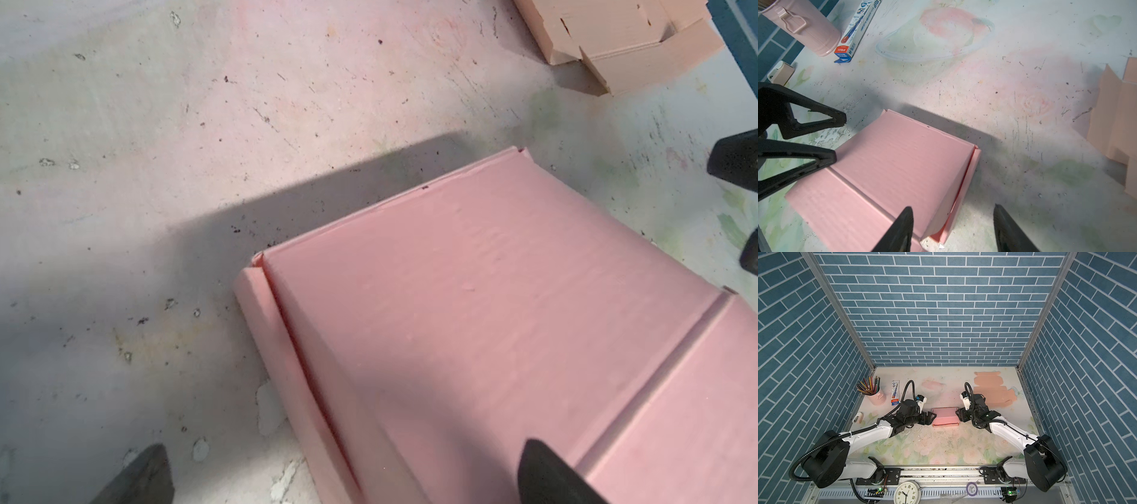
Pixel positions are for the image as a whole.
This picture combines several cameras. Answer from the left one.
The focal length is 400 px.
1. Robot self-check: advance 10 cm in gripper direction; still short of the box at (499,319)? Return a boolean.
False
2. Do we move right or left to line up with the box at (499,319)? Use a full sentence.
To grasp the box at (499,319), the jaws have to slide right.
